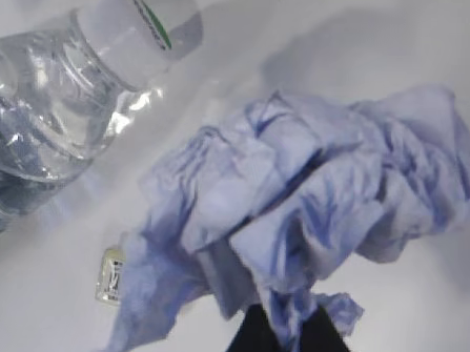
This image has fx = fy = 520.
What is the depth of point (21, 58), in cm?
18.0
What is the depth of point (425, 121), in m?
0.118
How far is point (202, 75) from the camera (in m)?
0.205
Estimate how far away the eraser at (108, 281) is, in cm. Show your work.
True span ≈ 2.3 cm
Edges: (106, 303), (113, 246)
Apparent span = √((113 − 106)² + (303 − 246)²) = 57 px
Depth = focal length × true span / apparent span = 520 × 2.3 / 57 = 21.0 cm
